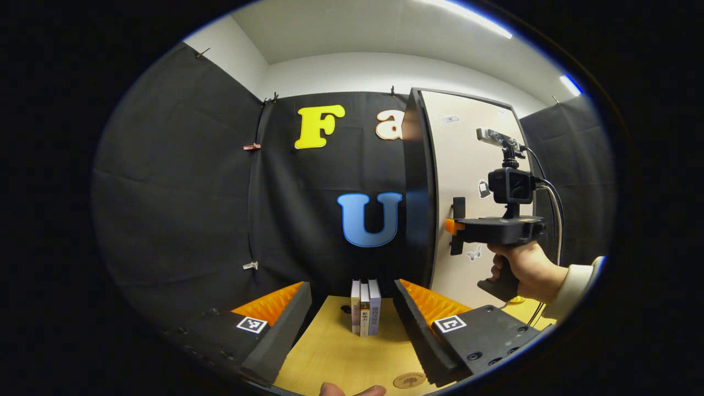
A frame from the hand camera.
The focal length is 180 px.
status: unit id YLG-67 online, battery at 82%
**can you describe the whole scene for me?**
it's a fisheye view over a yellowish wooden table with a few upright books, with dark gripper jaws with orange inner parts in the foreground. black cloth covers the walls, with big colourful letters on it. on the right, a hand holds up another gripper with a camera on top, in front of a pale panel with a dark edge.

**From this vantage point, how far off is the handle at (458, 207)?**
Estimated at 34.4cm.

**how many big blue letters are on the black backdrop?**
just one

**Distance from camera to pixel (412, 110): does it exceed 30cm?**
Yes

**Given pixel (204, 198) and pixel (273, 171), return the one closer to the camera.**
Pixel (204, 198) is closest.

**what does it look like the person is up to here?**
they seem to be using hand-held grippers to work around a cabinet and some books on a table.

**Which is more close to camera, pixel (416, 304) or pixel (394, 89)?**
It's pixel (416, 304).

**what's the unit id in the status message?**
YLG-67

